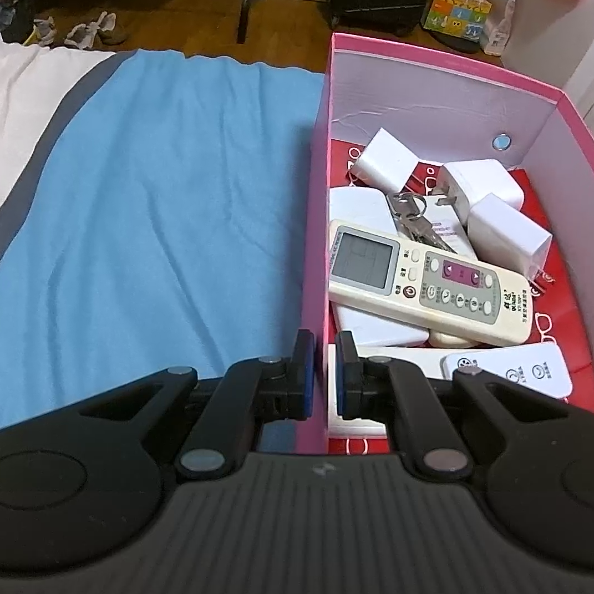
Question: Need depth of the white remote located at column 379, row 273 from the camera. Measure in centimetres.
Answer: ~24 centimetres

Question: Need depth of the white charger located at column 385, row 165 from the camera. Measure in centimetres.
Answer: ~31 centimetres

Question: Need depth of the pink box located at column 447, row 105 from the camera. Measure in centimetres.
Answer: ~31 centimetres

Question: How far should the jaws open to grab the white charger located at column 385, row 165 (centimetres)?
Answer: ~4 centimetres

